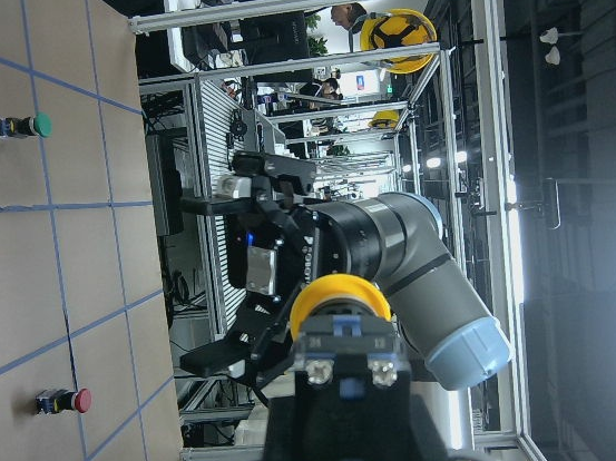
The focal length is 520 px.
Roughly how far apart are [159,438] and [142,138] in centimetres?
77.4

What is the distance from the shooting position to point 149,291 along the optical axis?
4.332 feet

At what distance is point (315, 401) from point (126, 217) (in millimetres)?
1189

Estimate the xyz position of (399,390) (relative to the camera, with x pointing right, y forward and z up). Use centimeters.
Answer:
(2.2, 12.4, -3.9)

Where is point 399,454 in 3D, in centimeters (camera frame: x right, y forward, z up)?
(2.1, 12.1, -5.3)

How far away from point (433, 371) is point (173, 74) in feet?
6.08

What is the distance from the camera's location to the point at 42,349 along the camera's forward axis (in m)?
0.87

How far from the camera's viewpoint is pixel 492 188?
4.627ft

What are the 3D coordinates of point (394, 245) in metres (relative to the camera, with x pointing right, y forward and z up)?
(0.068, 0.407, -0.012)

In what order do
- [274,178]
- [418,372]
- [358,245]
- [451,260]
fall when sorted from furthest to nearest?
[418,372] > [451,260] > [358,245] > [274,178]

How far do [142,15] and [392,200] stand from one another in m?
1.84

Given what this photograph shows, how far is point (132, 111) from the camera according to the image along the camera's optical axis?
51.83 inches

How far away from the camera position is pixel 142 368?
123.2 centimetres

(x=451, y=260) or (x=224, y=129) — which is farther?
(x=224, y=129)

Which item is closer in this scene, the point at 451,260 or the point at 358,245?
the point at 358,245

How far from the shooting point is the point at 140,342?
123.9 cm

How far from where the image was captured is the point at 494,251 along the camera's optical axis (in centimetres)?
142.9

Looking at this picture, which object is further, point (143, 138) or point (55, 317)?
point (143, 138)

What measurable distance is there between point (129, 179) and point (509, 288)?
3.378 ft

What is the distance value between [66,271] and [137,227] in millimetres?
337

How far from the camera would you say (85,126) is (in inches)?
42.44

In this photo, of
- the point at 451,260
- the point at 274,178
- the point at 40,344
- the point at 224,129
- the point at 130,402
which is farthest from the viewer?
the point at 224,129

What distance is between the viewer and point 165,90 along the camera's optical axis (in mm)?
2030
